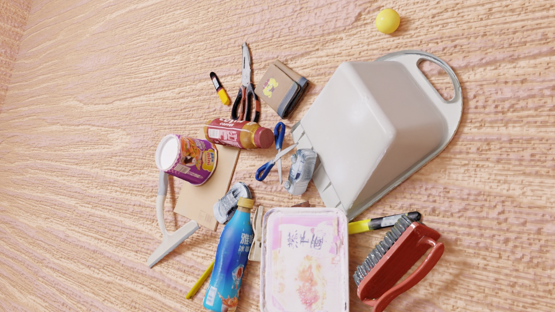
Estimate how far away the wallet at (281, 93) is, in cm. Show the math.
Opposite edges: (293, 70), (269, 106)
True span: about 8.8 cm
Span in pixels = sqrt((293 - 269)^2 + (106 - 70)^2) = 43 px
Focal length: about 400 px
Depth = focal length * true span / span in pixels = 400 * 8.8 / 43 = 81.9 cm
